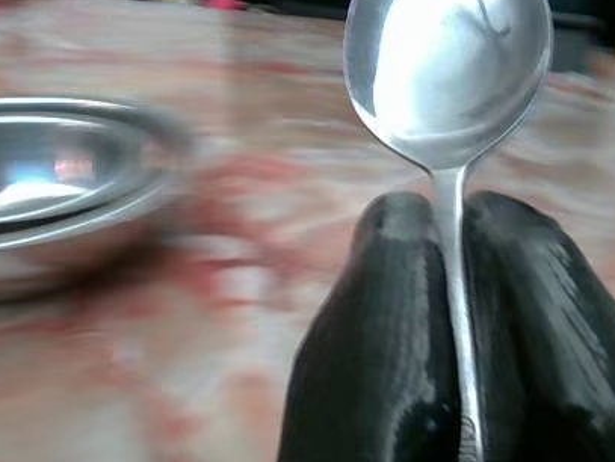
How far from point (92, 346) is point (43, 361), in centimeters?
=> 1.7 centimeters
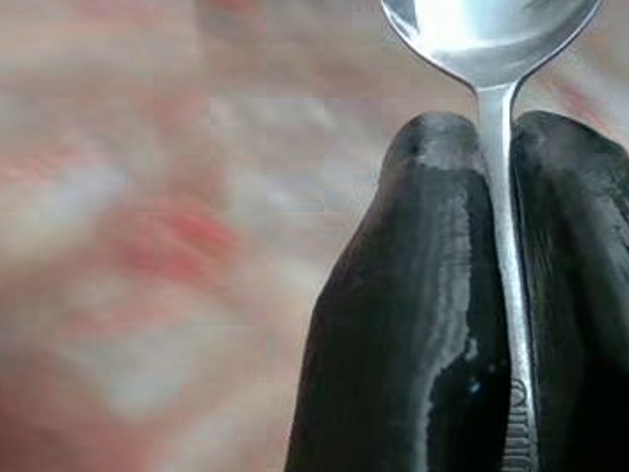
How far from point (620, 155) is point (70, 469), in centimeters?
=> 14.9 centimeters
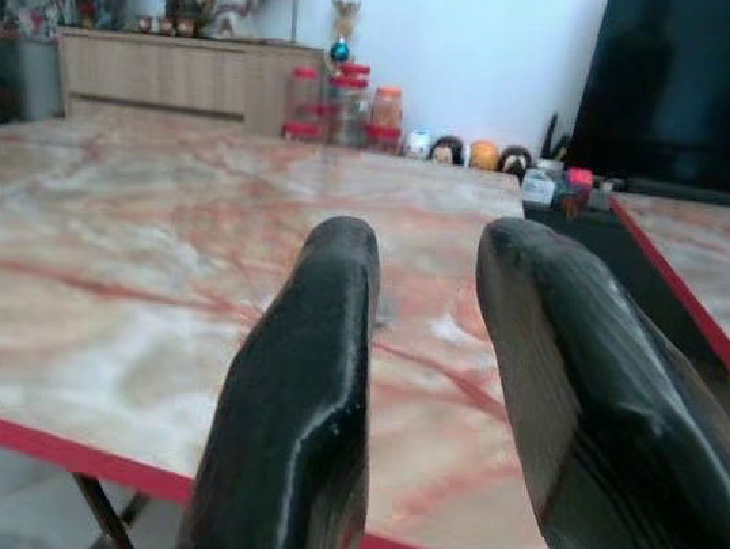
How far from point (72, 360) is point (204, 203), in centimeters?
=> 32.5 centimeters
